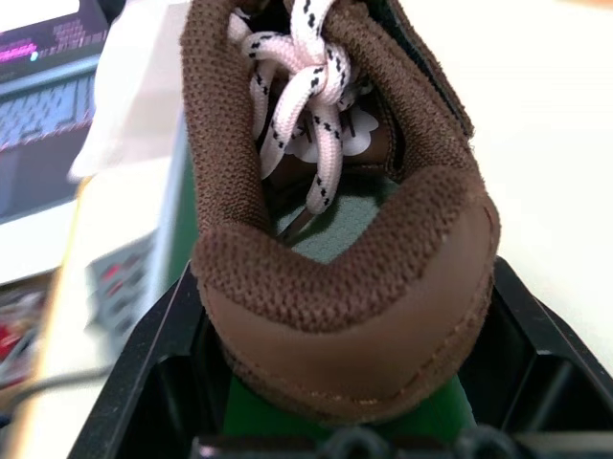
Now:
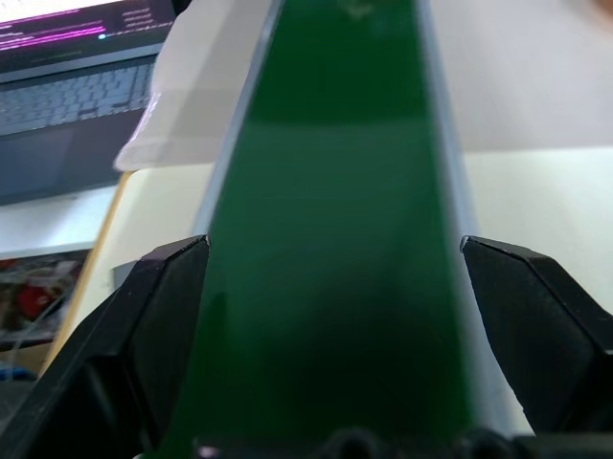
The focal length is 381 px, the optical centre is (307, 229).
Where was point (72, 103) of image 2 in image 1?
[12, 127]
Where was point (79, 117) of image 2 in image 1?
[23, 139]
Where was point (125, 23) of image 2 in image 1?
[58, 37]
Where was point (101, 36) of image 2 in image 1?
[33, 54]
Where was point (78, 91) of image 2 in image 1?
[16, 114]
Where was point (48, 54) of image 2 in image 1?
out of view
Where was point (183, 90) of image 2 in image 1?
[129, 93]
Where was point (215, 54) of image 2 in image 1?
[156, 55]
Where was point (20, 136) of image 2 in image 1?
out of view
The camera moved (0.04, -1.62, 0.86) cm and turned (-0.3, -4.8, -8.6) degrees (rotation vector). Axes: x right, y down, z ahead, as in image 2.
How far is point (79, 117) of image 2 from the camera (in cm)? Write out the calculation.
Match in image 1: (23, 139)
Lens distortion: small
Without the rotation = (23, 139) rotated by (0.3, 4.8, 8.6) degrees = (85, 105)
Shift in y = 105 - 117 = -12 px
Pixels from centre = 105 - 229 = -124 px
Depth = (focal length * move down - pixels from centre * move ahead) / shift = (381 * (-1.62) - (-124) * 0.86) / (-12) = (-617.22 - (-106.64)) / (-12) = -510.58 / (-12) = 42.5 cm
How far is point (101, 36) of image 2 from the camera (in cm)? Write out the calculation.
Match in image 1: (33, 54)
Lens distortion: small
Without the rotation = (33, 54) rotated by (0.3, 4.8, 8.6) degrees = (105, 26)
Shift in y = 26 - 36 = -10 px
Pixels from centre = 26 - 229 = -203 px
Depth = (focal length * move down - pixels from centre * move ahead) / shift = (381 * (-1.62) - (-203) * 0.86) / (-10) = (-617.22 - (-174.58)) / (-10) = -442.64 / (-10) = 44.3 cm
